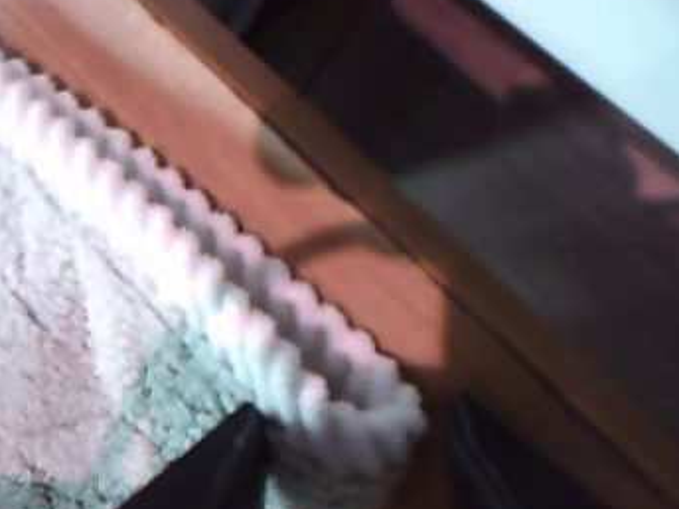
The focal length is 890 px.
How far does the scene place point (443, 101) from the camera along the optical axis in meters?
0.129

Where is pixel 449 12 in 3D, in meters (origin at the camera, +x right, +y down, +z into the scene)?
(0.016, -0.034, 0.126)

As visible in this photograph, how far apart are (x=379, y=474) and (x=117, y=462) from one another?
5.3 cm

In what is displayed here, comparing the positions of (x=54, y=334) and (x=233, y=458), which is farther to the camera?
(x=54, y=334)

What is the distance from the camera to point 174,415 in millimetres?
147

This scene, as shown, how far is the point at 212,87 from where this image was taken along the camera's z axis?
14.4cm

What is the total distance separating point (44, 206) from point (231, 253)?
37 millimetres

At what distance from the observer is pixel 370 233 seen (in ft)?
0.441

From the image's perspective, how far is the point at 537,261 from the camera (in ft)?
0.415

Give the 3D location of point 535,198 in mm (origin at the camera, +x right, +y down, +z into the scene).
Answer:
(27, -8, 125)

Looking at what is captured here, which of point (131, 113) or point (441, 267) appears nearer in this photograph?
point (441, 267)

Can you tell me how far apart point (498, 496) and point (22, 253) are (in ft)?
0.319

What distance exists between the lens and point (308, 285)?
0.138 meters

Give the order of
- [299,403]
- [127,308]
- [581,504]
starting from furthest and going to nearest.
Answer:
[127,308] > [299,403] > [581,504]

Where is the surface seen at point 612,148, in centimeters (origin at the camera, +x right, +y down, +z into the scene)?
(3.6, -1.4, 11.9)

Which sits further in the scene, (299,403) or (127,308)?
(127,308)

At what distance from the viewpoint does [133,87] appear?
0.494 feet

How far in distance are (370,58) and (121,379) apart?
0.069 metres

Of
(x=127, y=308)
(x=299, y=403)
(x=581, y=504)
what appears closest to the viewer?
(x=581, y=504)

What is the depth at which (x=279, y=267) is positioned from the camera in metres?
0.140

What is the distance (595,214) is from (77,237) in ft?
0.278

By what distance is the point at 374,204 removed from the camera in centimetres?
13.5
